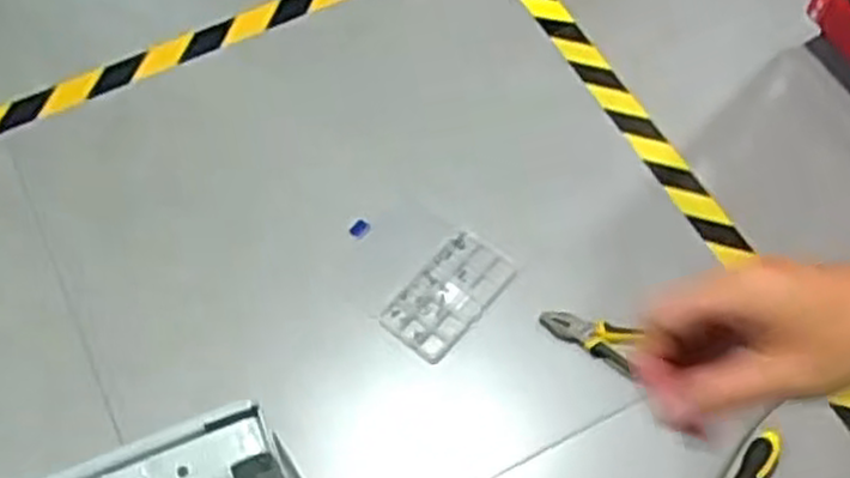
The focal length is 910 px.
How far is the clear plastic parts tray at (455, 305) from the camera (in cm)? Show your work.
Edges: (490, 245), (403, 345)
Physical span ≈ 17.3 cm
Span in pixels = √((490 − 403)² + (345 − 245)²) = 133 px
Depth = focal length × physical span ÷ span in pixels = 910 × 17.3 ÷ 133 = 118.4 cm
